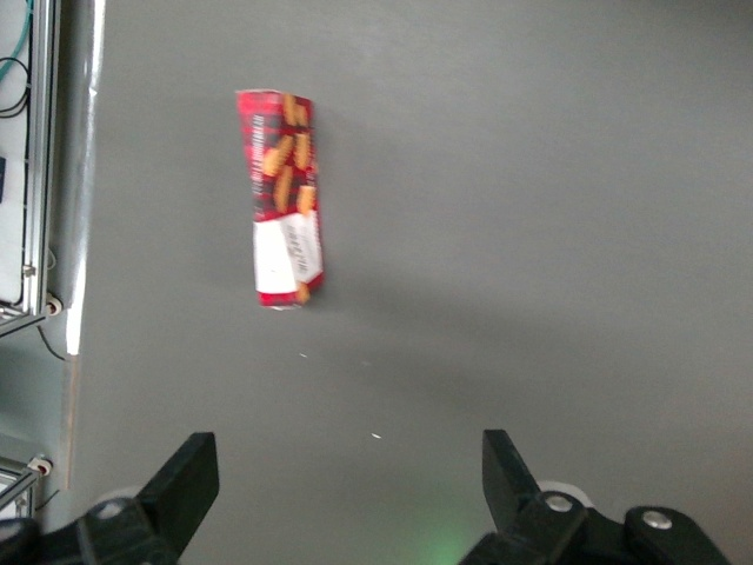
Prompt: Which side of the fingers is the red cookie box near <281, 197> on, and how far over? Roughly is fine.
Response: left: 9 centimeters

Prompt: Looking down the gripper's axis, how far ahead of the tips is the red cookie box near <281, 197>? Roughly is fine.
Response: 32 centimeters

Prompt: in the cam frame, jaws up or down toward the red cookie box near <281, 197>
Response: up

